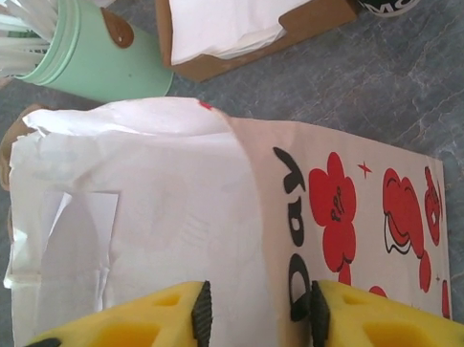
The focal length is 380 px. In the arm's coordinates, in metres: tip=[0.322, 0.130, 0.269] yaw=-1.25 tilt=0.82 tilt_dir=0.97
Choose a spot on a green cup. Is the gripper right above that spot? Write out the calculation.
Green cup: at (93, 58)
Where the gripper would land: (430, 244)
Gap right in the image ~ -0.297 m
Gap up in the image ~ 0.188 m
Image right, in the arm's axes = (cos(yaw), sin(yaw)) = (cos(-1.25), sin(-1.25)) = (0.315, -0.949)
Image up, in the arm's axes = (-sin(yaw), cos(yaw)) = (0.949, 0.315)
Move = gap right * image right + gap up * image up = -0.297 * (0.315, -0.949) + 0.188 * (0.949, 0.315) = (0.085, 0.341) m
Goal = tip + move = (0.322, 0.130) + (0.085, 0.341) = (0.407, 0.471) m
Length of the move = sqrt(0.085**2 + 0.341**2) = 0.351 m
Lined up (within 0.02 m)? 0.351 >= 0.02, so no
